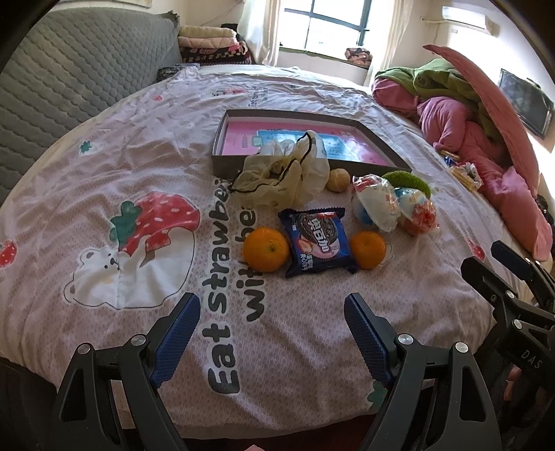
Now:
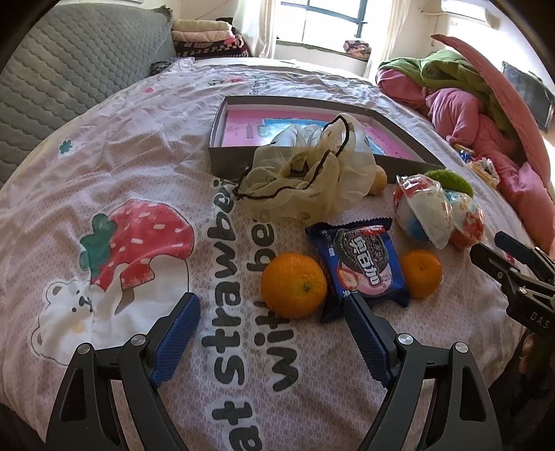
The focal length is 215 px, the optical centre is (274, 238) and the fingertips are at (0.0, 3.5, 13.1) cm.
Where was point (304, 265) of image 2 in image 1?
[272, 234]
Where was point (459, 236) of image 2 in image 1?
[409, 224]
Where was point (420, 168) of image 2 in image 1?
[385, 171]
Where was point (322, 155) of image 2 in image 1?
[289, 162]
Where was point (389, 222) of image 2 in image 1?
[342, 211]
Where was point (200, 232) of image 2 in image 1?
[204, 213]
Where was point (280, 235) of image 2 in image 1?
[260, 218]
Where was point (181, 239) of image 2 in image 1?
[190, 218]
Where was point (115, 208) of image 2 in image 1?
[139, 197]
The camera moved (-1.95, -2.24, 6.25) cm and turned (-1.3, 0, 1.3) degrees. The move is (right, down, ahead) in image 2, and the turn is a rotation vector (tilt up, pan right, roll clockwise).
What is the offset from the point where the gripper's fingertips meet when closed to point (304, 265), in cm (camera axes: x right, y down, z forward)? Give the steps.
Match in image 1: (272, 234)
Lens distortion: small
With the camera's turn undone = (272, 234) rotated by (1.3, 0, -1.3) degrees = (272, 229)
Disparity in y = 229 - 265 = -36 px
Pixels from centre = 229 - 238 = -9 px
Depth = (focal length * move down - pixels from centre * move ahead) / disparity = (215 * (-2.24) - (-9) * 6.25) / (-36) = (-481.6 - (-56.25)) / (-36) = -425.35 / (-36) = 11.8 cm
Right of the camera = (x - centre x) * depth / focal length = (304 - 274) * 11.8 / 215 = 1.6 cm
Down from the camera = (y - centre y) * depth / focal length = (265 - 238) * 11.8 / 215 = 1.5 cm
Offset = (right, down, depth) - fingertips = (1.6, 1.5, 11.8) - (0.0, 3.5, 13.1) = (1.6, -2.0, -1.3) cm
Between the fingers? no
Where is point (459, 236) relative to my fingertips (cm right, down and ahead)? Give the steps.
Match in image 1: (409, 224)
Lens distortion: too large to triangulate
Depth ~ 14.5 cm
Right of the camera ~ 17.3 cm
Down from the camera ~ -0.2 cm
Offset = (right, down, depth) - fingertips = (17.3, -0.2, 14.5) - (0.0, 3.5, 13.1) = (17.3, -3.7, 1.4) cm
Between the fingers? no
